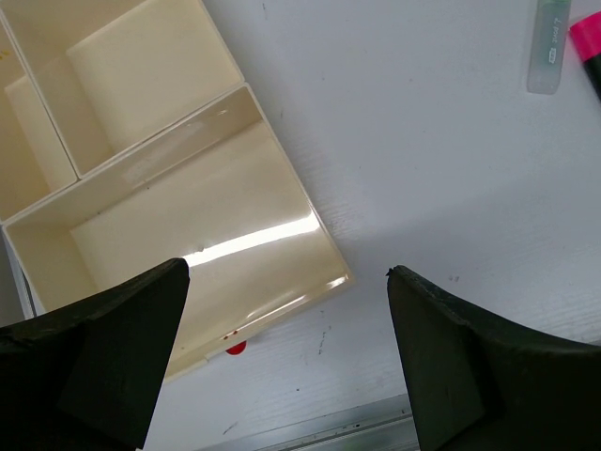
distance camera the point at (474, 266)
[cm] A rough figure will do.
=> 32 centimeters.
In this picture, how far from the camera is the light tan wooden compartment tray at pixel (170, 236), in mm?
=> 343 millimeters.
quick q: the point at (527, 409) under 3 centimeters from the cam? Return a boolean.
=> False
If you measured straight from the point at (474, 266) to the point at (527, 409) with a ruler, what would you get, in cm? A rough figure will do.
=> 28 centimeters.
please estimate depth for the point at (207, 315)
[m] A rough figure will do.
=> 0.34 meters.
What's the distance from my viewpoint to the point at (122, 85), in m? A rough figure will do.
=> 0.35 meters.
